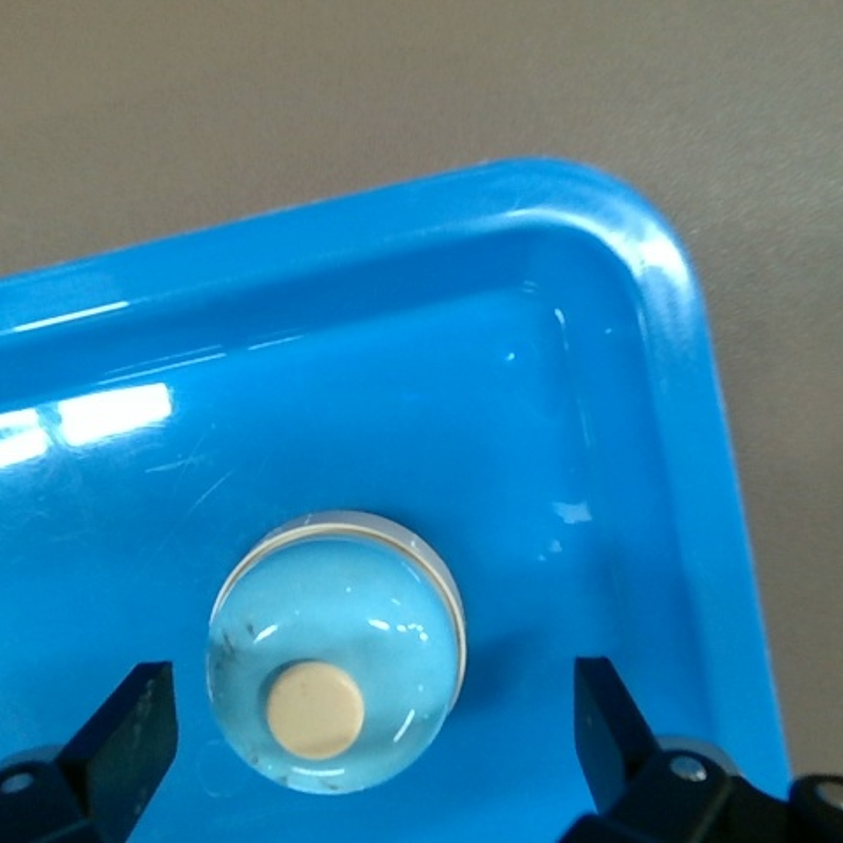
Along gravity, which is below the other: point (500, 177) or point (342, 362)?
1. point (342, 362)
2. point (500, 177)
1. point (342, 362)
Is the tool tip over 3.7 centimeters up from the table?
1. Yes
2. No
2. No
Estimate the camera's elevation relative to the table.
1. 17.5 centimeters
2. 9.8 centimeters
1. 17.5 centimeters
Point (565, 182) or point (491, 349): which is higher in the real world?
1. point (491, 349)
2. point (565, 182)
2. point (565, 182)
